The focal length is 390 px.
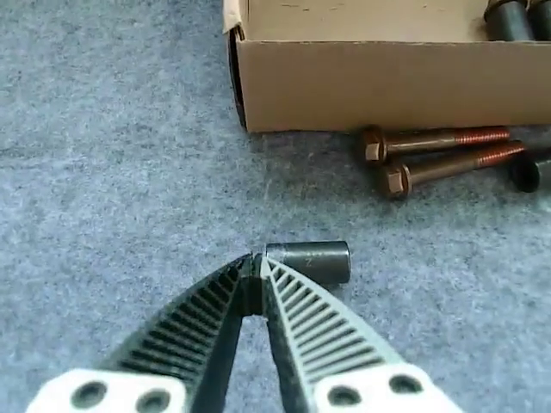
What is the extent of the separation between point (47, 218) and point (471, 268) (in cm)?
19.1

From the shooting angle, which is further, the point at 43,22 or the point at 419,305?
the point at 43,22

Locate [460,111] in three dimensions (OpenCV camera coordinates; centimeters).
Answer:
(8.3, -4.3, 17.5)

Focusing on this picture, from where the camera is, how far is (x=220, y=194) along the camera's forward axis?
18.3 centimetres

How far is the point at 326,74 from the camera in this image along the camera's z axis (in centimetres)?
15.1

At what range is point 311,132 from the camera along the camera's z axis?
195 millimetres

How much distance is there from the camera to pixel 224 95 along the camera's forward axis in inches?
8.03

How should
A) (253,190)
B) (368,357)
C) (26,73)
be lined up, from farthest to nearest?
(26,73), (253,190), (368,357)

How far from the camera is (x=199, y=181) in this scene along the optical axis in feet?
0.609

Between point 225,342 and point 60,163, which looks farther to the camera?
point 60,163

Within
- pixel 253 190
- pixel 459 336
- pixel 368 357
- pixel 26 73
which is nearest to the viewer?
pixel 368 357

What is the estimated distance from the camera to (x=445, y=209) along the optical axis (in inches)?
7.03

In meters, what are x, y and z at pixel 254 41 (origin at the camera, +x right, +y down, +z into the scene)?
(-0.007, -0.057, 0.136)

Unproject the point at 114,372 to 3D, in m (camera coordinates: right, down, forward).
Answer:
(-0.032, 0.033, 0.077)

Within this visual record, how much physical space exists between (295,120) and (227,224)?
0.191 feet

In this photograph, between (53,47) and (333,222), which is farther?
(53,47)

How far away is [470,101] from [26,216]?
0.675ft

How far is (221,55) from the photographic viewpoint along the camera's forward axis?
214 mm

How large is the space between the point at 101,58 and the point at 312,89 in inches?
5.04

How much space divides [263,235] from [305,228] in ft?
0.064

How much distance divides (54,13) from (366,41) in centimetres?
19.4

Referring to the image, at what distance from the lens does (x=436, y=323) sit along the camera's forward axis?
161 millimetres

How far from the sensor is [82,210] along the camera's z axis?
0.594ft
